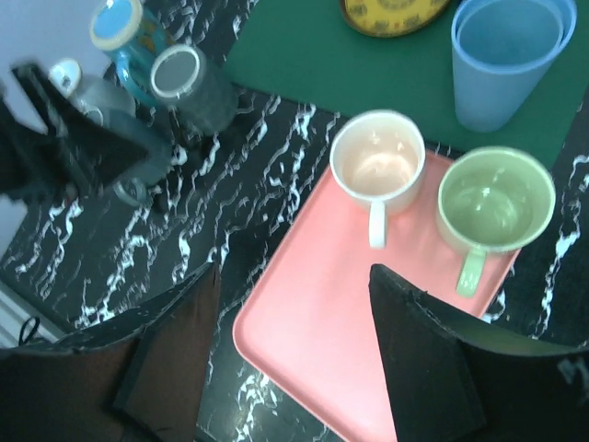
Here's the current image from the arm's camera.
Input: Find the depth of the spot at pixel (71, 191).
Output: 10.8 inches
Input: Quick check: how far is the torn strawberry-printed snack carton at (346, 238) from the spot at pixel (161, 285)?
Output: not found
Input: Does the photo show an upright green mug?
Output: yes
Input: Check whether the camera can see a pink mug.
Output: yes
Input: Could you estimate how far the dark grey mug at (189, 83) is from the camera?
Output: 17.0 inches
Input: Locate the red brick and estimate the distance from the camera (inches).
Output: not in this picture
